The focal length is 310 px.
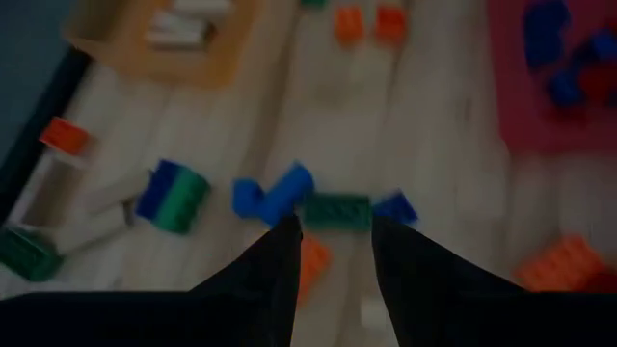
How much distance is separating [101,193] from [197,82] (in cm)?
16.4

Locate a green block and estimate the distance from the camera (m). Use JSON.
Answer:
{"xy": [337, 210], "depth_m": 0.300}

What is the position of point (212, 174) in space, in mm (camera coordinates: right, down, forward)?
(-109, -2, 345)

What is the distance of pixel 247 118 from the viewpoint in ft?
1.195

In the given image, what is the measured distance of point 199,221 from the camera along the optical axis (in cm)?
33.0

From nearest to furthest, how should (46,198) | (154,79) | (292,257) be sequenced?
(292,257) < (46,198) < (154,79)

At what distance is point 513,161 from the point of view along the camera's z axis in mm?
319

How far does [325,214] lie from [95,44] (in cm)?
31.5

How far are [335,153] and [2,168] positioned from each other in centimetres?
37.8

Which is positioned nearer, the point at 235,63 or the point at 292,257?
the point at 292,257

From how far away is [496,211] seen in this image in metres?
0.305

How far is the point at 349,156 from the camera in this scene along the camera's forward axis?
337 millimetres

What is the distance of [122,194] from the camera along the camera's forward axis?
0.331 m

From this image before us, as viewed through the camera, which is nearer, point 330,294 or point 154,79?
point 330,294

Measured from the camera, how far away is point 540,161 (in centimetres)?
31.6

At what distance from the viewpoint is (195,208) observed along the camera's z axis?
12.73 inches

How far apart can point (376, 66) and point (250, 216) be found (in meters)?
0.227

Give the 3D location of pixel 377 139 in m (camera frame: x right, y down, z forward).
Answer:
(0.073, -0.040, 0.341)
